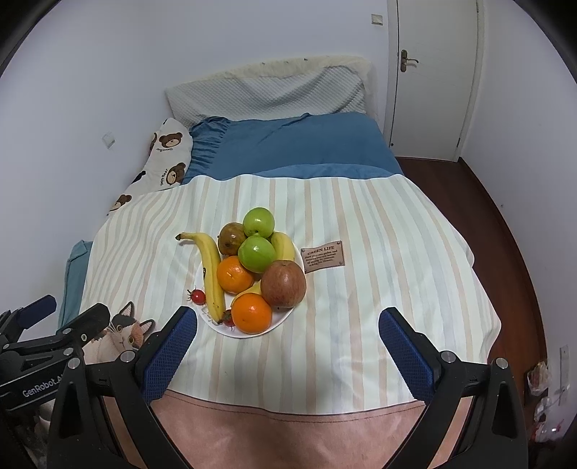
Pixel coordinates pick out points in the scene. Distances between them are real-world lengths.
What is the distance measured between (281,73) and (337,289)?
1.543 meters

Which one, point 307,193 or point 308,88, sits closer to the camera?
point 307,193

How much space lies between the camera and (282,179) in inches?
19.99

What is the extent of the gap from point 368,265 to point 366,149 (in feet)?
3.243

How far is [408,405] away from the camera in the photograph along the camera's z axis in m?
0.223

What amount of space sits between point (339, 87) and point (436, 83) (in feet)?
2.986

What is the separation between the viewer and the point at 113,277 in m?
0.406

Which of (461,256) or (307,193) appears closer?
(461,256)

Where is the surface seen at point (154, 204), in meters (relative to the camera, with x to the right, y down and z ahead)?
(-0.362, -0.105, 0.518)

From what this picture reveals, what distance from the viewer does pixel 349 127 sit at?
4.176 feet

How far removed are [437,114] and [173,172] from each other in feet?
7.214

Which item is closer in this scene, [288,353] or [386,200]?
[288,353]

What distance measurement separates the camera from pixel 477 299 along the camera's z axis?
0.262 metres

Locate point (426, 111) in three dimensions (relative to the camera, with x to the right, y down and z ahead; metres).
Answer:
(1.226, -1.178, 1.469)

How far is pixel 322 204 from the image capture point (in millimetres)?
462

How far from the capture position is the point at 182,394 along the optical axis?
279 millimetres

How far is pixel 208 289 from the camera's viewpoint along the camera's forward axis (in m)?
0.367

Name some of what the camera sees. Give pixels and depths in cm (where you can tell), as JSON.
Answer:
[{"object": "door", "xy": [433, 79], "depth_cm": 119.1}, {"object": "striped cover", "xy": [379, 307]}, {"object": "red apple", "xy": [283, 284], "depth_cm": 30.5}, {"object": "white plate", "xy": [280, 319], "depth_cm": 33.7}, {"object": "label", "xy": [322, 256], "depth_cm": 38.3}, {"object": "long banana", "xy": [211, 272], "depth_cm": 38.0}]
